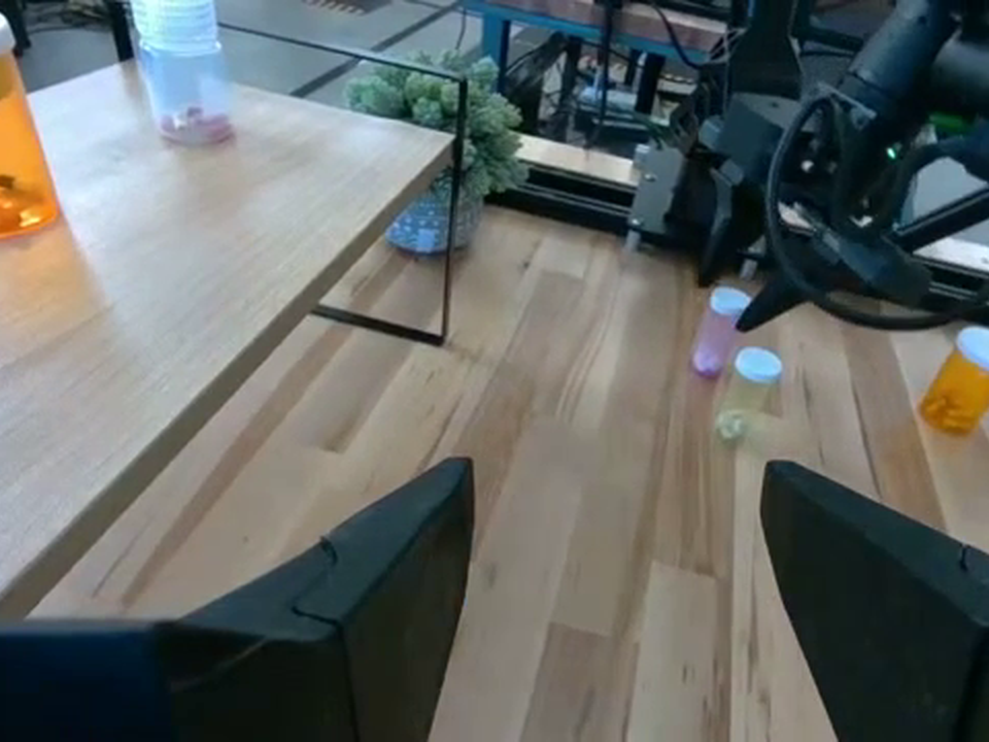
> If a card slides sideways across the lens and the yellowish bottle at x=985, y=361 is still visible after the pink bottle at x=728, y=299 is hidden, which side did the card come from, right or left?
left
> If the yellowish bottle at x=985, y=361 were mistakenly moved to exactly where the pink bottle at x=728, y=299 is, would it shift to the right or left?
left
